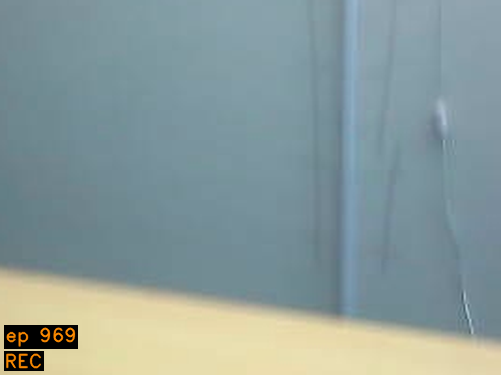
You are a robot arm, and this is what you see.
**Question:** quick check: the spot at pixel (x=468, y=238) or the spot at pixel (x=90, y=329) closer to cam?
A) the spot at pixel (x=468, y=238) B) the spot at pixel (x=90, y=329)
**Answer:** B

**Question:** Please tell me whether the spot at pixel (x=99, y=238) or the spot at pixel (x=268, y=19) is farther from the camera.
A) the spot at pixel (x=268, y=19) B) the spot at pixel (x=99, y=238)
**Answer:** B

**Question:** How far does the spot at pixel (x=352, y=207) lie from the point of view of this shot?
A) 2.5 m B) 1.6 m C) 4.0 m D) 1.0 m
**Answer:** B

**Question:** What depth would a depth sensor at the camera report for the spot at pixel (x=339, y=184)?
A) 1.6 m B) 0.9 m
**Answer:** A

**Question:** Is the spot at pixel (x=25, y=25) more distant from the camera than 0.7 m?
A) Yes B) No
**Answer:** A

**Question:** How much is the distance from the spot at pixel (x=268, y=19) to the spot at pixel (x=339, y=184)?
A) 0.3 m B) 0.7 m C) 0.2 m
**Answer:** A

